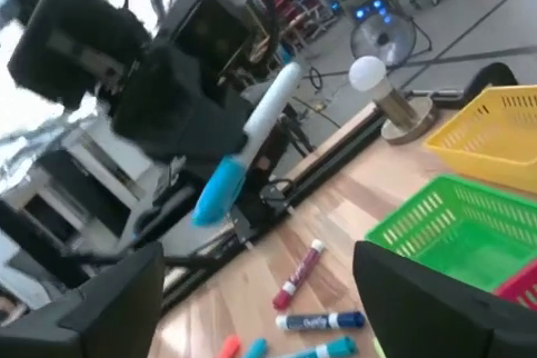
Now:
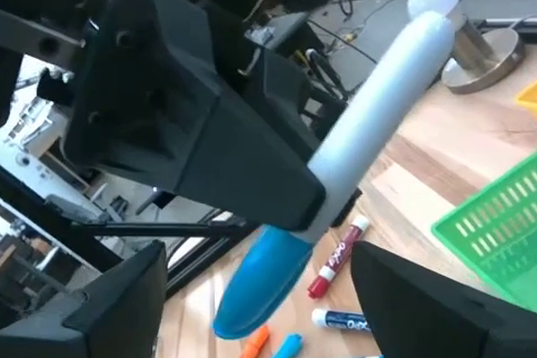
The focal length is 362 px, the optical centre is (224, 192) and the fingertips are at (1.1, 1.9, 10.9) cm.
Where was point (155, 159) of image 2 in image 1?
[166, 131]
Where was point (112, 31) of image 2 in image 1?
[149, 66]
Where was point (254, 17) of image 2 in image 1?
[224, 72]
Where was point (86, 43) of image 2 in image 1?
[131, 74]
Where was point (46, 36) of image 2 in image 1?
[109, 67]
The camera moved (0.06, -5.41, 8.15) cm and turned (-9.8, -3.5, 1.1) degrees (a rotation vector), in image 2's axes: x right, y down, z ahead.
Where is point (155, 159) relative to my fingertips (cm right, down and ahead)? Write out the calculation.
Match in image 1: (166, 131)
Lens distortion: small
Without the rotation = (166, 131) rotated by (9.8, 3.5, -1.1) degrees = (185, 67)
Disparity in y = 67 - 159 = -92 px
Pixels from centre = 67 - 192 = -125 px
Depth = (focal length · move down - pixels from centre · move ahead) / disparity = (362 · (-5.41) - (-125) · 8.15) / (-92) = (-1958.42 - (-1018.75)) / (-92) = -939.67 / (-92) = 10.2 cm
Right of the camera = (x - centre x) · depth / focal length = (155 - 224) · 10.2 / 362 = -1.9 cm
Down from the camera = (y - centre y) · depth / focal length = (159 - 192) · 10.2 / 362 = -0.9 cm
From the fingertips = (right, down, depth) - fingertips = (-1.9, -0.9, 10.2) - (1.1, 1.9, 10.9) = (-3.0, -2.8, -0.7) cm
If I closed now, would that point be between the fingertips? no
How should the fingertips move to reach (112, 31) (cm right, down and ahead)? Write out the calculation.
Match in image 1: (149, 66)
Lens distortion: small
Without the rotation = (149, 66) rotated by (9.8, 3.5, -1.1) degrees = (164, -5)
Disparity in x = 164 - 112 = 52 px
Pixels from centre = 164 - 224 = -60 px
Depth = (focal length · move right - pixels from centre · move ahead) / disparity = (362 · 0.06 - (-60) · 8.15) / 52 = (21.72 - (-489)) / 52 = 510.72 / 52 = 9.8 cm
Right of the camera = (x - centre x) · depth / focal length = (112 - 224) · 9.8 / 362 = -3.0 cm
Down from the camera = (y - centre y) · depth / focal length = (31 - 192) · 9.8 / 362 = -4.4 cm
From the fingertips = (right, down, depth) - fingertips = (-3.0, -4.4, 9.8) - (1.1, 1.9, 10.9) = (-4.1, -6.3, -1.1) cm
If I closed now, would that point be between the fingertips? no
